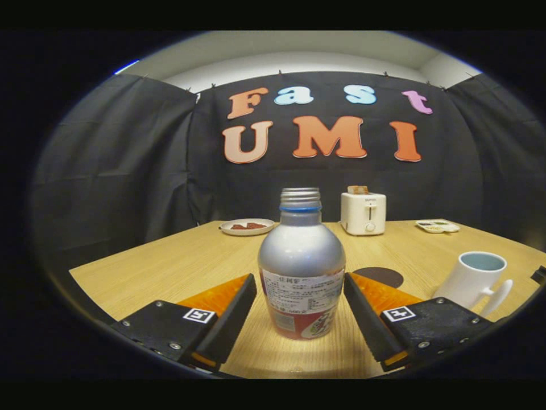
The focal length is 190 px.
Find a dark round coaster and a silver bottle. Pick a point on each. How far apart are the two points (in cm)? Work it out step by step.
Dark round coaster: pixel (380, 275), depth ≈ 28.9 cm
Silver bottle: pixel (301, 256), depth ≈ 12.3 cm
Offset across the image ≈ 17.8 cm
Depth offset = 28.9 - 12.3 = 16.6 cm
Straight-line distance = √(offset across the image² + depth offset²) = √(17.8² + 16.6²) = 24.3 cm
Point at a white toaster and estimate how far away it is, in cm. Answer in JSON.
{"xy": [363, 213], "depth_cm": 53.7}
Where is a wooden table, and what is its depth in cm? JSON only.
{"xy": [153, 267], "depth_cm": 32.1}
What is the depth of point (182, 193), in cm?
93.9
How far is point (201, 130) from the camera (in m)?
0.917
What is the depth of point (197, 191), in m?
0.981
